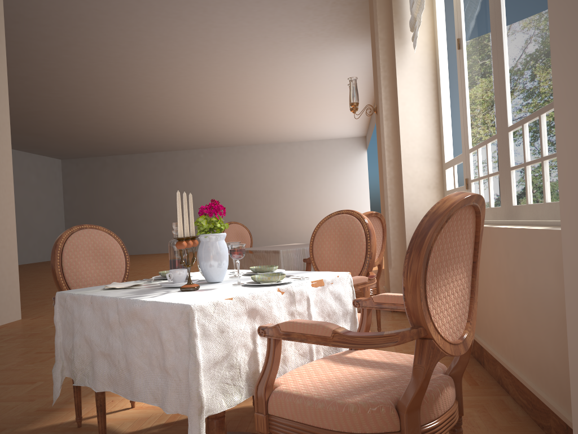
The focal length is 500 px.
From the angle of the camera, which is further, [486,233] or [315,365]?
[486,233]

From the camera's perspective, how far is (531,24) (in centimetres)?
226

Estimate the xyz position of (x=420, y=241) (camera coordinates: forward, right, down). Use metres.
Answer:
(1.14, 0.30, 0.04)

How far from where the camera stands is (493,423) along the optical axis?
207 centimetres

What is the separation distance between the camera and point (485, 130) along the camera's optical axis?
3.08m

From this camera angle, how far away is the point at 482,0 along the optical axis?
297cm

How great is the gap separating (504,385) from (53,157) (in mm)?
20376

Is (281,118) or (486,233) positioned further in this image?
(281,118)

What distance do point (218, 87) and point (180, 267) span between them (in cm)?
998

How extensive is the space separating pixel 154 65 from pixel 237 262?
28.5 feet

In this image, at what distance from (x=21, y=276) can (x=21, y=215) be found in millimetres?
6710

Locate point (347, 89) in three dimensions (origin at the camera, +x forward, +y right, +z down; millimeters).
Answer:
(11995, 1400, -3196)

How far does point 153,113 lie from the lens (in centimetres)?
1331

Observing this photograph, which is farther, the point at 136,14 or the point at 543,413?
the point at 136,14

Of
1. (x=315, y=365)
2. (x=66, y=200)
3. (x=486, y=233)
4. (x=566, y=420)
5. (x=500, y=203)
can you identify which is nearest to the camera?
(x=315, y=365)

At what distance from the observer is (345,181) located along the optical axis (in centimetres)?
1900

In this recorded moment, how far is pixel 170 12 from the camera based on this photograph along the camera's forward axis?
23.6 feet

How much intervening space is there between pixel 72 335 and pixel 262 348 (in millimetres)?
709

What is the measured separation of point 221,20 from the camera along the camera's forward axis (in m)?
7.58

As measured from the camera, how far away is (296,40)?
8572 millimetres

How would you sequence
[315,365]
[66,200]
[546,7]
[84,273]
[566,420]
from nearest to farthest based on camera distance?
[315,365] → [566,420] → [546,7] → [84,273] → [66,200]

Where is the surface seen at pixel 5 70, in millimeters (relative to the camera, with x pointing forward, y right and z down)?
(5493, -3106, -1668)

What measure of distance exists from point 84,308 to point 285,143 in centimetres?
1790
